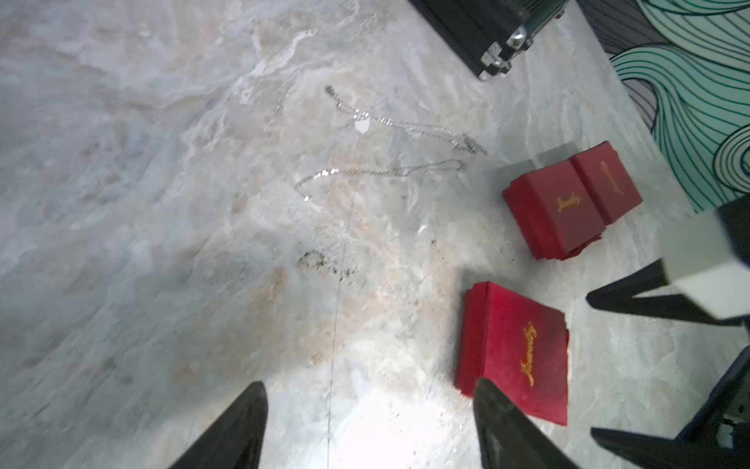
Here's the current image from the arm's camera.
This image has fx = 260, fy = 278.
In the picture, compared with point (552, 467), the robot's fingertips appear higher.
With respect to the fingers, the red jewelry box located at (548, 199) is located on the right.
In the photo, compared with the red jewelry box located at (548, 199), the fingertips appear lower.
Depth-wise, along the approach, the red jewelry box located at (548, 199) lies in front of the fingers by 194 mm.
